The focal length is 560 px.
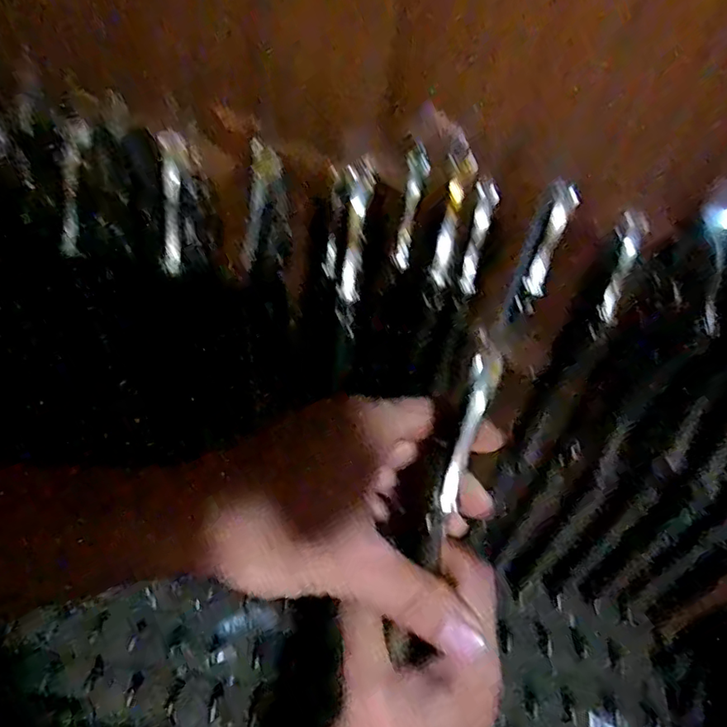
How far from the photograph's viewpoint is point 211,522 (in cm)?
21.6

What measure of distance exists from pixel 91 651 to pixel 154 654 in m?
0.07

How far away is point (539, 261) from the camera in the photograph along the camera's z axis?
0.33m

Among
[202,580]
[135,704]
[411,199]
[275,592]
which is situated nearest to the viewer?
[275,592]

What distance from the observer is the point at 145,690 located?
60.4cm

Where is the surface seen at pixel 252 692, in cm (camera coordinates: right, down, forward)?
(-12.1, 35.8, 61.3)

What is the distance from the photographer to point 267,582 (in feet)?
0.69

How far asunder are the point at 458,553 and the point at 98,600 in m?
0.51

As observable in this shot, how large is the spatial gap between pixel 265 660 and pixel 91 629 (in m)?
0.19

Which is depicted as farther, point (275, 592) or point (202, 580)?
point (202, 580)

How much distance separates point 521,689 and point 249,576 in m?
0.56

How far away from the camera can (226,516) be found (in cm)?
21.8

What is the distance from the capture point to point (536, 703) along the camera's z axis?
0.63 meters

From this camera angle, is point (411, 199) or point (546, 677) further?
point (546, 677)

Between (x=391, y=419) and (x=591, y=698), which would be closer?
(x=391, y=419)

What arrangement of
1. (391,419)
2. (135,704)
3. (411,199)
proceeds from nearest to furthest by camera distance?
(391,419) < (411,199) < (135,704)

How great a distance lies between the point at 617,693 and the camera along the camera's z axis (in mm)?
629

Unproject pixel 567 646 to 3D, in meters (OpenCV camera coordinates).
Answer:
(0.237, 0.329, 0.654)

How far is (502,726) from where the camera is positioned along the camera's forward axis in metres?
0.62

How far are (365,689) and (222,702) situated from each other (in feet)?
1.45

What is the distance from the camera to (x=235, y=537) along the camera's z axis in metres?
0.21

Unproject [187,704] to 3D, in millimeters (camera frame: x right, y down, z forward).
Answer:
(-187, 363, 601)

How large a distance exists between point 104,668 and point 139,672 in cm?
3.7
